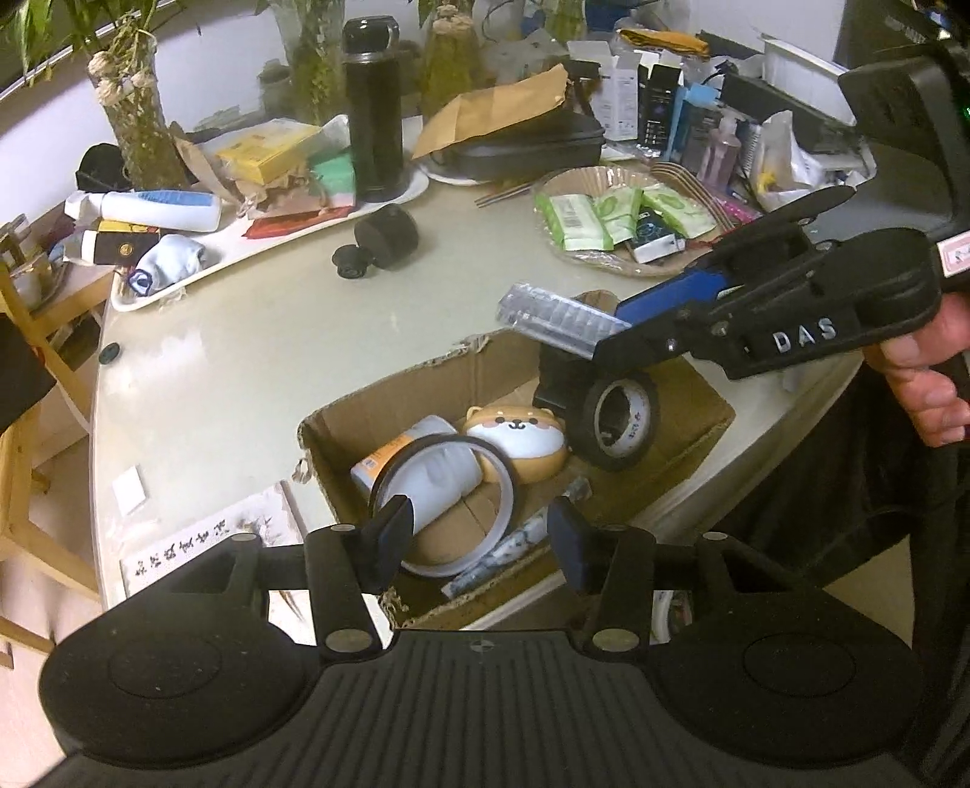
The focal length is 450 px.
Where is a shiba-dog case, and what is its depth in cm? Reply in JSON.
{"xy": [519, 437], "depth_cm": 27.5}
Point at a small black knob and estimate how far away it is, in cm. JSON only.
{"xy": [349, 267], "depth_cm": 40.9}
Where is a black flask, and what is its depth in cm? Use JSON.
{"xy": [373, 122], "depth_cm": 43.9}
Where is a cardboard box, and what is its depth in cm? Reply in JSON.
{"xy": [364, 394], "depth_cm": 25.7}
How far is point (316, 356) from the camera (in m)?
0.37
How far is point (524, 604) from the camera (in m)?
0.25
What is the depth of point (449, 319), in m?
0.40
